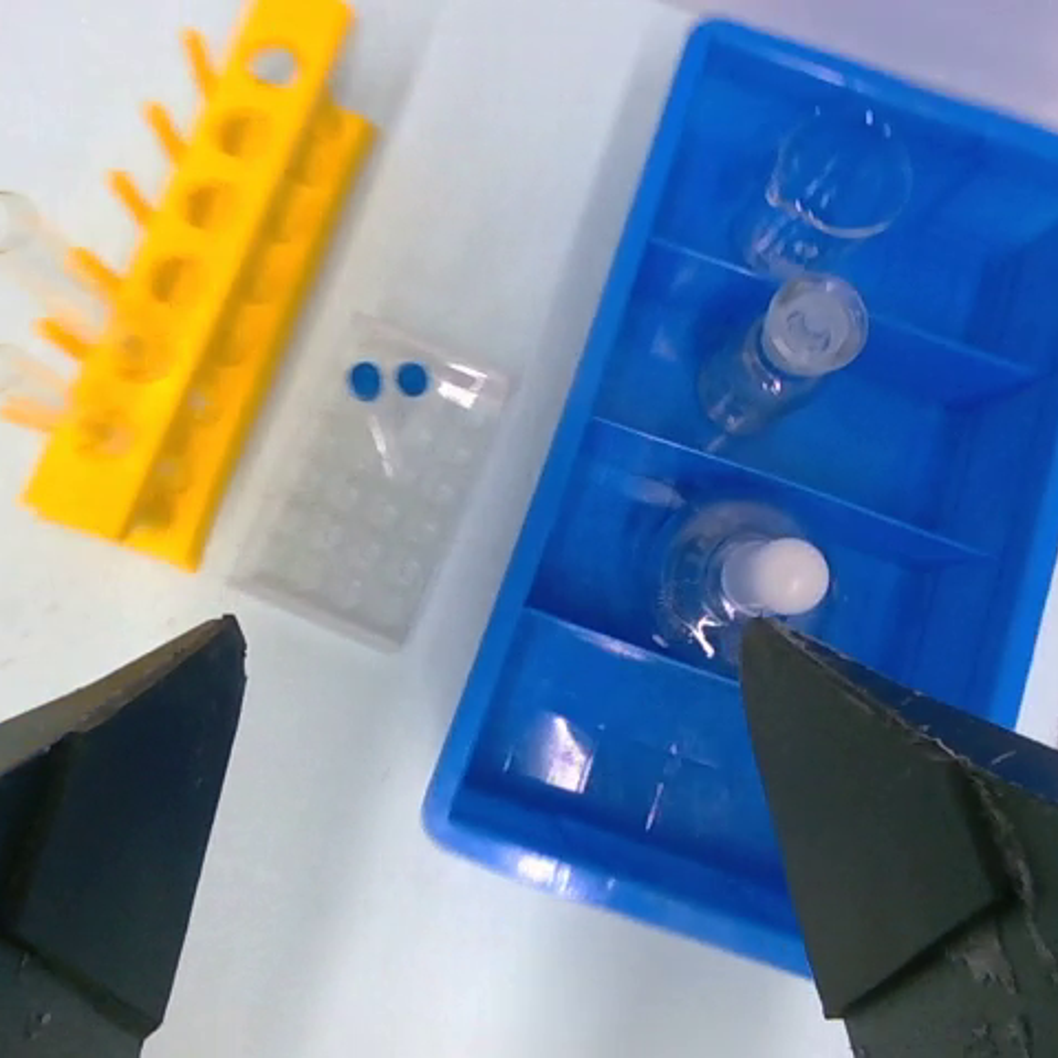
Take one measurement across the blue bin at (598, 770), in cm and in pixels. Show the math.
True span ~ 19.6 cm
Opposite edges: (559, 427), (1046, 596)
Apparent span = sqrt((1046 - 559)**2 + (596 - 427)**2) = 515 px
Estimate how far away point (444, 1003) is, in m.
0.375
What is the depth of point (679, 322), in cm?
41.9
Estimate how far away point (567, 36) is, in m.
0.441
